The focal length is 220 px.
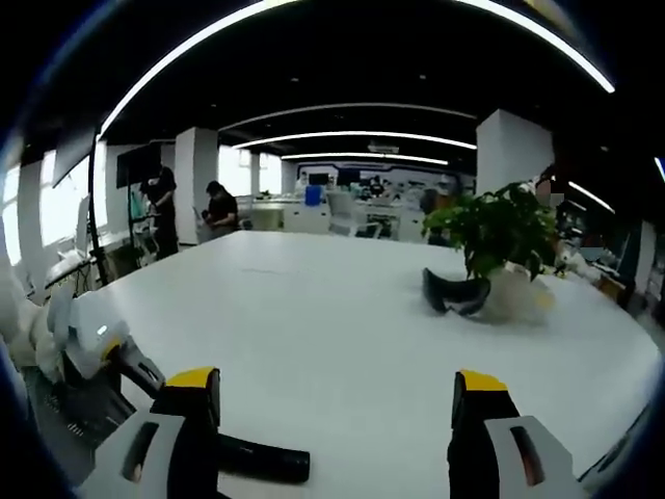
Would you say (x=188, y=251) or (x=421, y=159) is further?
(x=421, y=159)

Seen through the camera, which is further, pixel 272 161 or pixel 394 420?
pixel 272 161

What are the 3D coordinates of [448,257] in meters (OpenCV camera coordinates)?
(0.501, -0.045, 0.875)

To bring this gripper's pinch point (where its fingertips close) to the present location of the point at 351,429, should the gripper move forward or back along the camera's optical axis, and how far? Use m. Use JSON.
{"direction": "forward", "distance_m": 0.079}

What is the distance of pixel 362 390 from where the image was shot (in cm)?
26.7

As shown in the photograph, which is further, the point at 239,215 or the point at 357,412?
the point at 239,215

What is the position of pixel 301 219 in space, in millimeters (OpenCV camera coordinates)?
(-432, -629, 2837)

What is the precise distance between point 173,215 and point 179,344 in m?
2.79

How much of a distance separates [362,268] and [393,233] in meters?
2.24

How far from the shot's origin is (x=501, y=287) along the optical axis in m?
0.40

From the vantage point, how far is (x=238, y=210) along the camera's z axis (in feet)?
8.96

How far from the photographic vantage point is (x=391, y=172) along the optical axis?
16.945ft

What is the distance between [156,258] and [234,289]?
7.588ft

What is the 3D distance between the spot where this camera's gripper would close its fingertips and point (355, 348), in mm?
242

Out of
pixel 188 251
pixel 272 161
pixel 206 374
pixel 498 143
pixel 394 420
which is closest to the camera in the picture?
pixel 206 374

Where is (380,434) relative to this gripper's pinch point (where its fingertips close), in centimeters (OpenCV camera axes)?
(4.3, 13.9, 7.1)

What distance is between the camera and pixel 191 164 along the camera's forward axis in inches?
128.93

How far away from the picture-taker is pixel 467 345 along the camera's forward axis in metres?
0.34

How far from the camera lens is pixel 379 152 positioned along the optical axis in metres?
5.07

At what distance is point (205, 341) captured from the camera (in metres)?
0.34

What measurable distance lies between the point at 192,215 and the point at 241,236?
3.42 m

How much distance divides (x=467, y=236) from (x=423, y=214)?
8.669 ft

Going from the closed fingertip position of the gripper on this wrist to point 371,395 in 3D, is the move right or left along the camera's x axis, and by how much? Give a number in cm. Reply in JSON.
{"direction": "right", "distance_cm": 3.9}

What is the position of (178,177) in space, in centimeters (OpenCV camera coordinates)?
(-321.8, -185.9, 339.5)

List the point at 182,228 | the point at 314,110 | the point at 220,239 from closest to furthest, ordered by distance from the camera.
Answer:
the point at 220,239
the point at 314,110
the point at 182,228

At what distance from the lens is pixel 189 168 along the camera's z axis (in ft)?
10.86

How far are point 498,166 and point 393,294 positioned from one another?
9.951 ft
